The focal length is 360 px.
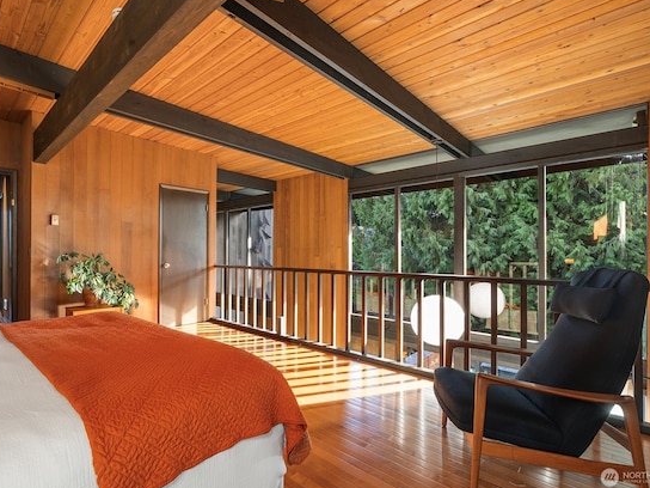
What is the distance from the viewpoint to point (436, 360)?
17.7ft

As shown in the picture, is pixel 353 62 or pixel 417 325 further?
pixel 417 325

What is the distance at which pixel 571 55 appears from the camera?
8.93 ft

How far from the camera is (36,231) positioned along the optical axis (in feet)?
12.5

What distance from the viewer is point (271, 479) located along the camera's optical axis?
1406 millimetres

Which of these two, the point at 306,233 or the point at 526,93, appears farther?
the point at 306,233

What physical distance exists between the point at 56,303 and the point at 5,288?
74.1 inches

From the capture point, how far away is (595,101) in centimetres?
356

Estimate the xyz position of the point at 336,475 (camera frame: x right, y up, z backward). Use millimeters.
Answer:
(53, -1169, -1811)

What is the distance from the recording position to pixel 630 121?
12.9 feet

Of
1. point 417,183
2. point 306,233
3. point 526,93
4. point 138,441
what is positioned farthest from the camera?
point 306,233

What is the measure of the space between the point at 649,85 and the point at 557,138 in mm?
1070

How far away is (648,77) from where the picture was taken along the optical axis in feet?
10.2

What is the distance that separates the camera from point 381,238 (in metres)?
6.03

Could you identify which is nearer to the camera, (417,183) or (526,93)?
(526,93)

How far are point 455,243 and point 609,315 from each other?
3.31 metres

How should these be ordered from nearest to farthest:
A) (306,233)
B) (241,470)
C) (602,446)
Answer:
(241,470), (602,446), (306,233)

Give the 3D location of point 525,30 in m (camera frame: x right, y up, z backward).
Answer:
(1.30, 1.39, -2.40)

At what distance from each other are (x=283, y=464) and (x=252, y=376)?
1.30 feet

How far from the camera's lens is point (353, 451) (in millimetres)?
2032

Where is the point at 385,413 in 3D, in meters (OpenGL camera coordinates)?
(0.42, -1.19, -2.54)

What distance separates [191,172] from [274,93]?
2492 mm

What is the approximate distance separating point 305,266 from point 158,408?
18.7ft
